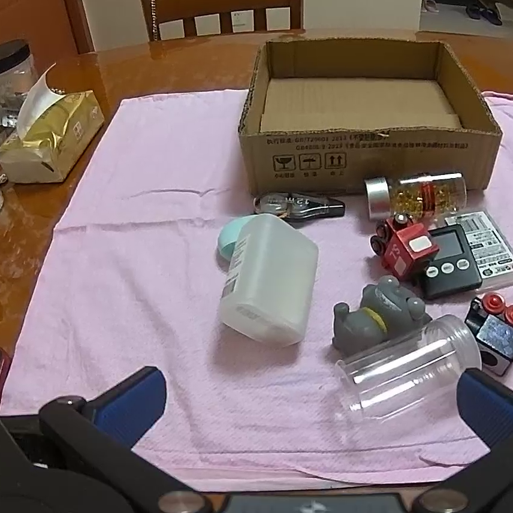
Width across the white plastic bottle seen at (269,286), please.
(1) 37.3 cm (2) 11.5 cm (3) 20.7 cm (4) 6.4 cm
(4)
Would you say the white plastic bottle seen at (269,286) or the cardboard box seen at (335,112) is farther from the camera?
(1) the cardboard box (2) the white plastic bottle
(1)
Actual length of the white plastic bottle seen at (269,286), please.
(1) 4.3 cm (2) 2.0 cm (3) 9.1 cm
(3)
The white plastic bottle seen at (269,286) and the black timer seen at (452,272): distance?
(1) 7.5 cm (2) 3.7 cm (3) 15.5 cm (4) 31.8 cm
(3)
